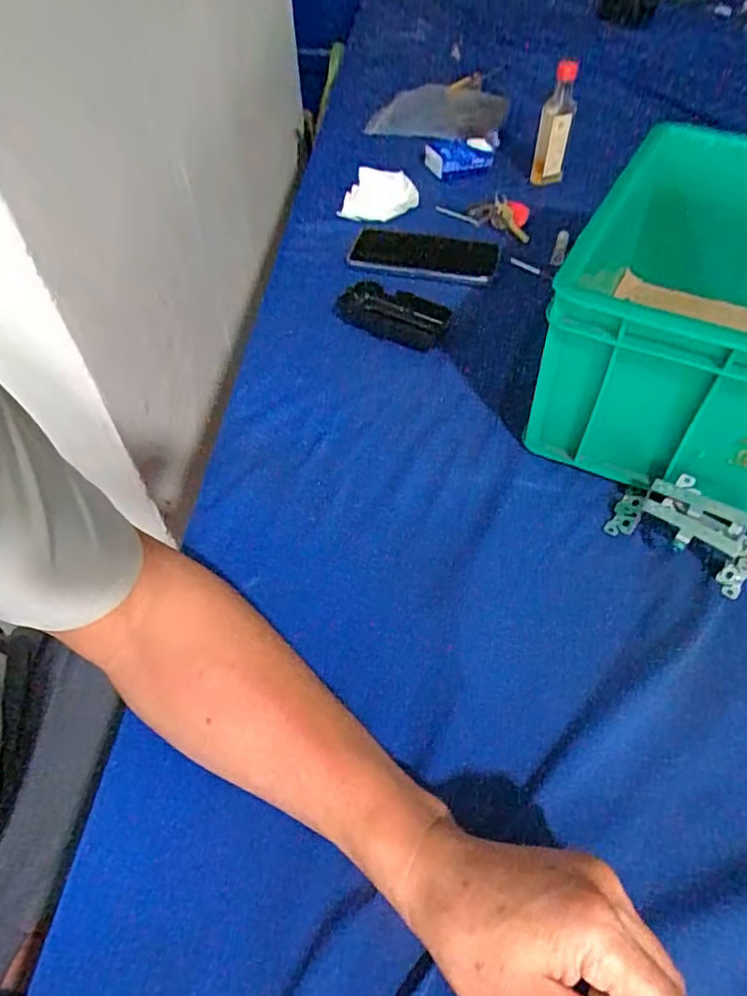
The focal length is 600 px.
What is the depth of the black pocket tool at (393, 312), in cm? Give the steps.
Edge pixels: (337, 298), (446, 332)
True size parallel to the image plane ≈ 11.6 cm
Apparent size = √((446 - 337)² + (332 - 298)²) = 114 px
Distance from the camera = focal length × true size / apparent size = 600 × 11.6 / 114 = 61.1 cm
